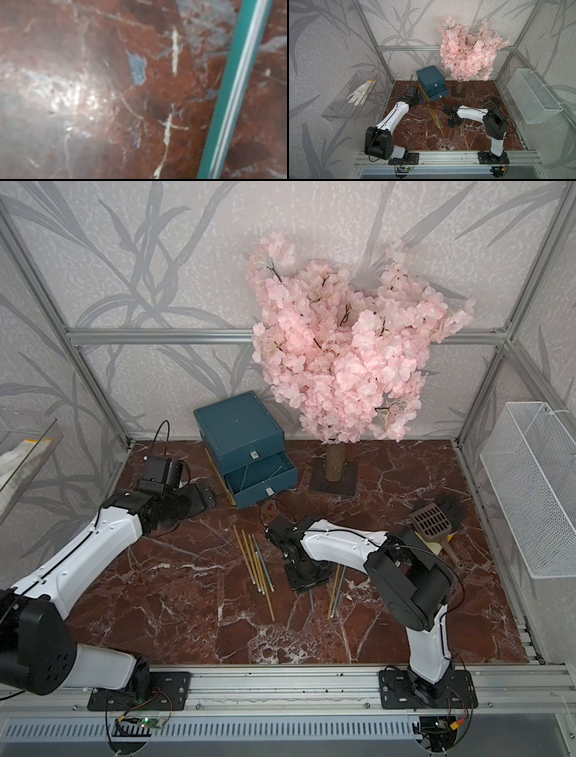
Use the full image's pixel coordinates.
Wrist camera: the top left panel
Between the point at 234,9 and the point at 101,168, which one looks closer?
the point at 234,9

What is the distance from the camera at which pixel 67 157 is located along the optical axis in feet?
0.28

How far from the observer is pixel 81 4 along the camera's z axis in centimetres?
6.9

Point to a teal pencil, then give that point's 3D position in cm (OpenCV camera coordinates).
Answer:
(231, 84), at (2.5, -0.1, 6.8)

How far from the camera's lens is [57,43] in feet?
0.24

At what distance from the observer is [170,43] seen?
69 mm

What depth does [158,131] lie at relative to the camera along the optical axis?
0.08 m

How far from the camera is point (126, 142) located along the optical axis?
82 mm

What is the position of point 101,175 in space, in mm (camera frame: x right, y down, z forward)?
(-13, 28, 88)

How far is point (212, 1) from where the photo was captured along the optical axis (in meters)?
0.06

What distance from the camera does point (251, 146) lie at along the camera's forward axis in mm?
77

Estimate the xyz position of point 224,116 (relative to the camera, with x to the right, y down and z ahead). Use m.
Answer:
(0.024, 0.008, 0.072)

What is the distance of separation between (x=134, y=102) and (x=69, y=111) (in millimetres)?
20

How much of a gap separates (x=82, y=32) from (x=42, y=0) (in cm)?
1.1

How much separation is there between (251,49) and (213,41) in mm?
10

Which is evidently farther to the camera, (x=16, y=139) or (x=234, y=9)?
(x=16, y=139)

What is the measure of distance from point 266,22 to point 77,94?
57mm
